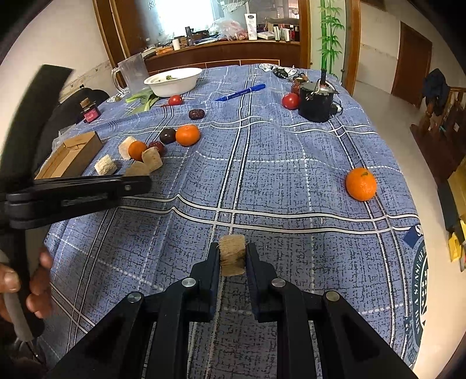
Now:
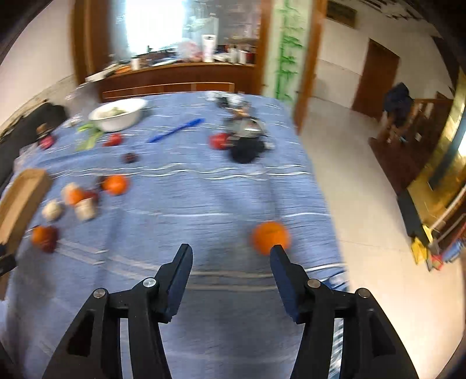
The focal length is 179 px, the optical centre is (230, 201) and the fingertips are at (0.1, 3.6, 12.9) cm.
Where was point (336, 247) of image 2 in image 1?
[412, 200]
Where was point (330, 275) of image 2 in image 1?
[413, 224]
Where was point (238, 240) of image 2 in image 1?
[331, 185]
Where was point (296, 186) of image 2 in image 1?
[371, 143]
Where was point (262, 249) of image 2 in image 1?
[356, 193]
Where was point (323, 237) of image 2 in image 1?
[402, 189]
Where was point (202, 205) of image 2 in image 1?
[289, 152]
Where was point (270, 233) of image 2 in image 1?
[365, 177]
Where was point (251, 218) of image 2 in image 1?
[338, 167]
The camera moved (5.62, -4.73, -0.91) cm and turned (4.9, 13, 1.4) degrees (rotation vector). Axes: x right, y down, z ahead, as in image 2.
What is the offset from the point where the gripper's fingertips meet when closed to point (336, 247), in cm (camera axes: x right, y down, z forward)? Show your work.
Match in image 1: (412, 200)
Lens distortion: too large to triangulate
Depth by eye ≈ 18.0 cm
Right of the camera ≈ 12.6 cm
Down from the camera ≈ 5.4 cm
Offset = (right, down, depth) − fingertips = (12.6, 5.4, 18.0) − (0.1, 3.6, 12.9) = (12.5, 1.8, 5.1) cm
Between the fingers? no
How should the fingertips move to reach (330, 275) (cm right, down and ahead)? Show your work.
Match in image 1: (413, 224)
Lens distortion: too large to triangulate
Depth by eye ≈ 15.7 cm
Right of the camera ≈ 10.6 cm
Down from the camera ≈ 7.9 cm
Offset = (right, down, depth) − fingertips = (10.6, 7.9, 15.7) − (0.1, 3.6, 12.9) = (10.5, 4.3, 2.8) cm
Between the fingers? no
